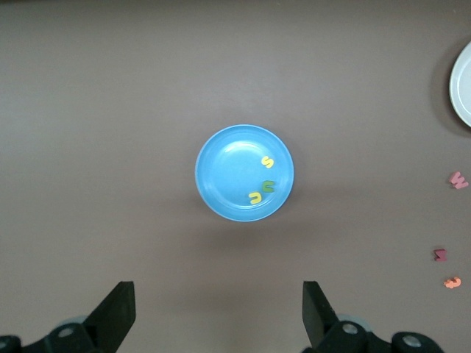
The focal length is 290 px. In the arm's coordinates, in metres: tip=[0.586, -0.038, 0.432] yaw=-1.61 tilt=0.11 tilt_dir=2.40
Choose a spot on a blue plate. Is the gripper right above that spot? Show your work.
Blue plate: at (244, 169)
Going straight down, the gripper lands at: (248, 172)
Error right in the picture ≈ -0.007 m
Error up in the picture ≈ 0.007 m
Picture right, in the arm's axes = (cos(yaw), sin(yaw)) = (cos(-1.61), sin(-1.61)) = (-0.039, -0.999)
Picture up, in the arm's axes = (-sin(yaw), cos(yaw)) = (0.999, -0.039)
Move = error right × picture right + error up × picture up = -0.007 × (-0.039, -0.999) + 0.007 × (0.999, -0.039) = (0.007, 0.007) m
New position = tip + move = (0.586, -0.038) + (0.007, 0.007) = (0.593, -0.031) m
Length of the move = √(0.007² + 0.007²) = 0.010 m
Lined up (within 0.02 m)? 0.010 < 0.02, so yes
